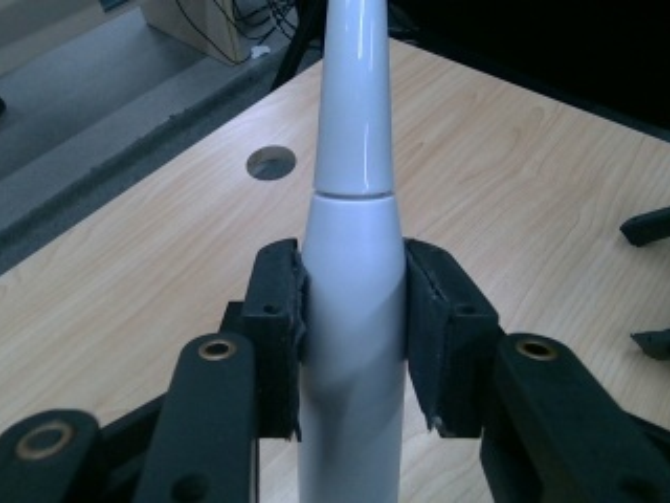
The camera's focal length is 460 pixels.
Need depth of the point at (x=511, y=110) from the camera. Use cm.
47.2 cm

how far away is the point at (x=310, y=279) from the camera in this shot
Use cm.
9.4 cm

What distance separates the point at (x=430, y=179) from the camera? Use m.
0.420 m

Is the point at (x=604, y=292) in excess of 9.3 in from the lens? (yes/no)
yes

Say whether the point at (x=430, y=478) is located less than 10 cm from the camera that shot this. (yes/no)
no

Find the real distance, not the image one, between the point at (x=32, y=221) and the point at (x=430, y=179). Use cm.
125.0 cm

